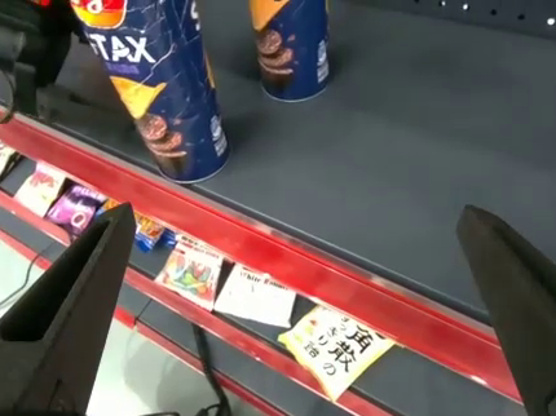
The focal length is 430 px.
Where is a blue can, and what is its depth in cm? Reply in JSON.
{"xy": [291, 25], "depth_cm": 31.7}
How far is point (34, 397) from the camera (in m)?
0.068
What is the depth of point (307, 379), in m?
0.677
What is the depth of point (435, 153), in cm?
33.5
